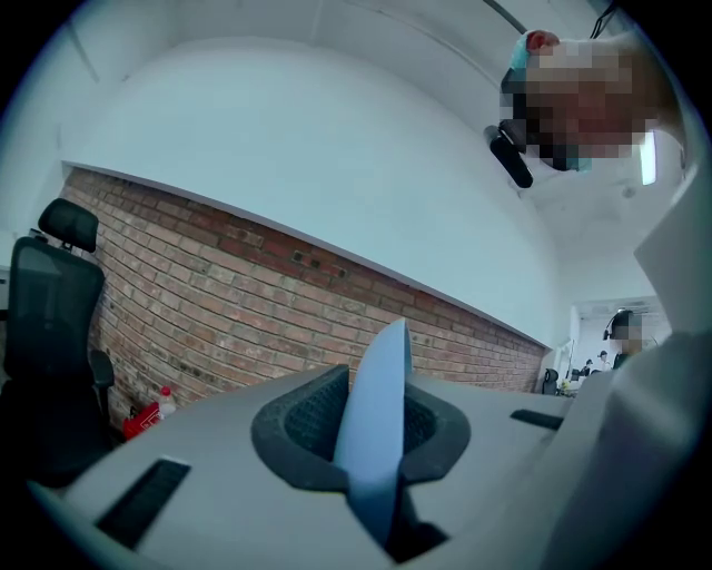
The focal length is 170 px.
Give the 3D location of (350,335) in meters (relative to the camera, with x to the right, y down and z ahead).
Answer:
(-0.023, 0.232, 0.722)

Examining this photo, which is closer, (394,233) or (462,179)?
(394,233)

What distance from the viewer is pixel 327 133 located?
60.4 centimetres

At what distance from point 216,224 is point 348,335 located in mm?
763

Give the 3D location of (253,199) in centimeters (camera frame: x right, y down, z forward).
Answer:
(-36.7, -29.7, 50.9)

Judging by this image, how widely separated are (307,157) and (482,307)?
3.715ft

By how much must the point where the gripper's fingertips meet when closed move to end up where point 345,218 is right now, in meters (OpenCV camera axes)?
(-0.048, -0.294, 0.495)

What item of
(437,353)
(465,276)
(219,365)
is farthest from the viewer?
(437,353)

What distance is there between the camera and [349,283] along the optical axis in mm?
747

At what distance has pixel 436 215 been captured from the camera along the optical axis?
0.735 m

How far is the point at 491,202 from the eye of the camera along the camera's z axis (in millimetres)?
892

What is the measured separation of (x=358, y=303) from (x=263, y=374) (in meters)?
0.512

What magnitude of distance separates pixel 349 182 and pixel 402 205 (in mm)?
244

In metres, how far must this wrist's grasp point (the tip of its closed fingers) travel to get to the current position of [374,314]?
0.671

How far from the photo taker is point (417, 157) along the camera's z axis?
725mm

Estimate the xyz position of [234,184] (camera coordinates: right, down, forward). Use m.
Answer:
(-0.451, -0.366, 0.489)

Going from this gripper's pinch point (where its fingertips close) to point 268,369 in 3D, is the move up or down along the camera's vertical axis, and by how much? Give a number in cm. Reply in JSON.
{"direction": "down", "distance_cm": 29.9}

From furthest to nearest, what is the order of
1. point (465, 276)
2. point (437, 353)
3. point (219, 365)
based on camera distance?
1. point (437, 353)
2. point (465, 276)
3. point (219, 365)

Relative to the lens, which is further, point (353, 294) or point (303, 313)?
point (353, 294)

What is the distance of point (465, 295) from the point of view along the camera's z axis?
769 mm

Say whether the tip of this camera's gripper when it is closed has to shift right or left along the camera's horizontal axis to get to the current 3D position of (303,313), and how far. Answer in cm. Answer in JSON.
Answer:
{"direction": "left", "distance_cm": 22.6}

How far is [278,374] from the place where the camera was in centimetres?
60.8

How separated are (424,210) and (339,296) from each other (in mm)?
553

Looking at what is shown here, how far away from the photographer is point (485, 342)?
1.031 metres

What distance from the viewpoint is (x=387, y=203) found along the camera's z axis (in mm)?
661

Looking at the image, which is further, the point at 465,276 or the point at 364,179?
the point at 465,276

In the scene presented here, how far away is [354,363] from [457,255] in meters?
0.721
